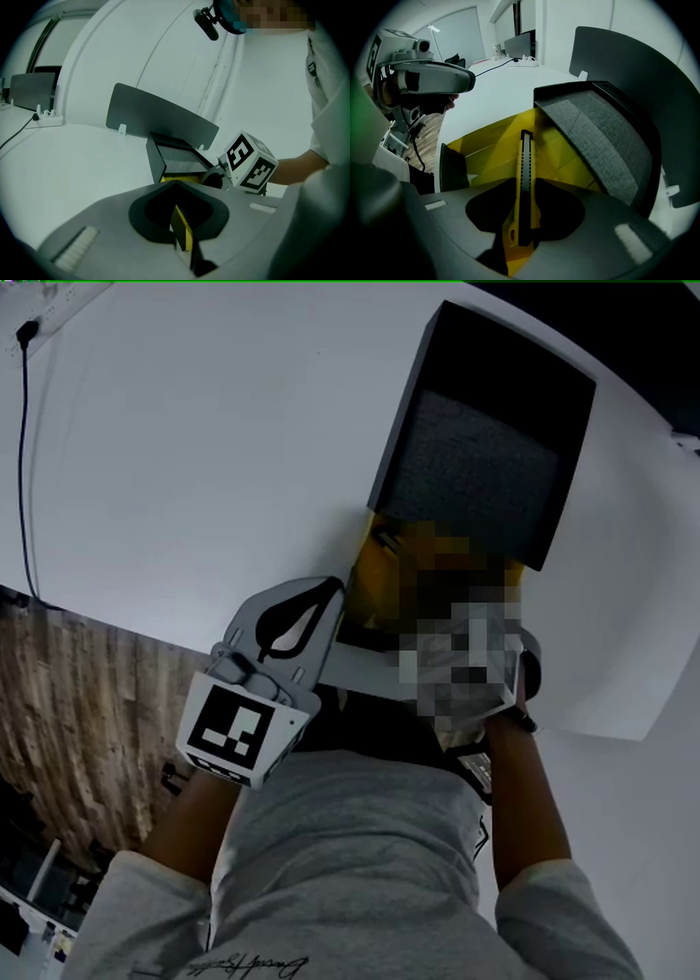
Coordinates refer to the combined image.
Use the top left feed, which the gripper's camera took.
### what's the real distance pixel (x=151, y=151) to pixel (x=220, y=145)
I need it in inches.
roughly 31.3 inches

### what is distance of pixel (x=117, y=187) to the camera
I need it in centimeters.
About 15.1 centimeters from the camera.

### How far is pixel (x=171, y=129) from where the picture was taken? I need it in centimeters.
Looks like 51.4 centimeters.

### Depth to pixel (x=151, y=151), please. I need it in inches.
11.4 inches.

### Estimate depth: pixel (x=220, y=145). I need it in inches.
Close to 32.8 inches.

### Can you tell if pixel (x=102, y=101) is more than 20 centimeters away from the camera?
yes

